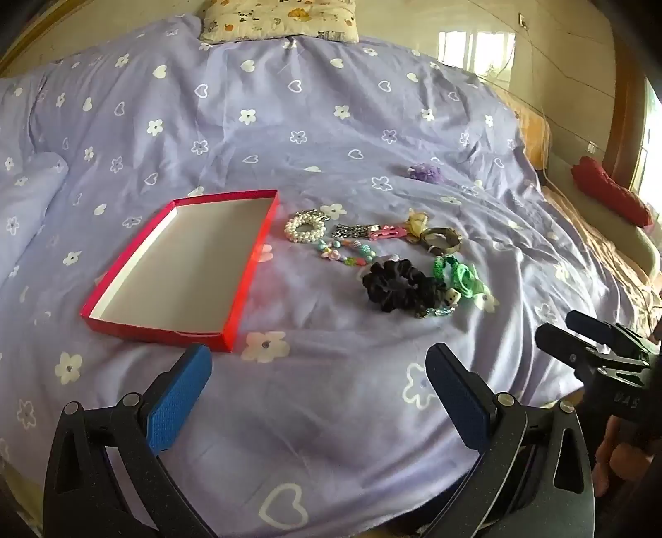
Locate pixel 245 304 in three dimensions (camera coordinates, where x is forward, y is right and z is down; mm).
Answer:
(253, -75, 33)

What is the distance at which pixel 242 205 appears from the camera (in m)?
0.41

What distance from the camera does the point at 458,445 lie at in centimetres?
15.9

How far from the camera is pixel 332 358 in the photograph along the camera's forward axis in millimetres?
186

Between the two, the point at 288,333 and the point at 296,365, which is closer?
the point at 296,365

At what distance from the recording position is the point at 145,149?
46.7cm

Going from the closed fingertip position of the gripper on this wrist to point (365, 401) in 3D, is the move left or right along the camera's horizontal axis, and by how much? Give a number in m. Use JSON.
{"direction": "right", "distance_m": 0.033}

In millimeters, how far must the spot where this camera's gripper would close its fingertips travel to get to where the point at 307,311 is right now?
116

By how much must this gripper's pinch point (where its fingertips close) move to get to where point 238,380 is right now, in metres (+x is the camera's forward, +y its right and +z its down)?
(0.032, -0.057, 0.042)

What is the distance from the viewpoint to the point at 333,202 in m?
0.41

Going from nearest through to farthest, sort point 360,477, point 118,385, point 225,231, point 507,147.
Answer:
1. point 360,477
2. point 118,385
3. point 225,231
4. point 507,147

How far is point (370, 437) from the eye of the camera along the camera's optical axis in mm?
151

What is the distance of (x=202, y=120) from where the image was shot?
0.49m

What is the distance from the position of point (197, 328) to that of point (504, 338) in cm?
30.7

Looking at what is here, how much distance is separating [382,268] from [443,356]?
0.17 m

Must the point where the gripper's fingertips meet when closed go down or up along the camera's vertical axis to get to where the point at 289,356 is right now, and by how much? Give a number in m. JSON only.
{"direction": "down", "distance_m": 0.032}

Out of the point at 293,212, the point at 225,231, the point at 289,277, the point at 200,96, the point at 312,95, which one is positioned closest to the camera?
the point at 289,277

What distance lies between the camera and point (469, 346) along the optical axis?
0.670ft

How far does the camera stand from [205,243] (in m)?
0.34

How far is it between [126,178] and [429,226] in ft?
2.18

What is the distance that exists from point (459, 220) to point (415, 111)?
39.1 centimetres

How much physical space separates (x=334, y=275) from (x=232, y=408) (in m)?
0.18

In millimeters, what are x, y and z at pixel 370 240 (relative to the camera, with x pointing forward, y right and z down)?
(347, 70, -44)

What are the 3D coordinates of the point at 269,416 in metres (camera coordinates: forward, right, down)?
(0.147, -0.032, 0.095)

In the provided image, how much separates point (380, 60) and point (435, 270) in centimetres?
66.7

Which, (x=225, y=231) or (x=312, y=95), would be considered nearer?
(x=225, y=231)

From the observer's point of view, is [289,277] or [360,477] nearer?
[360,477]
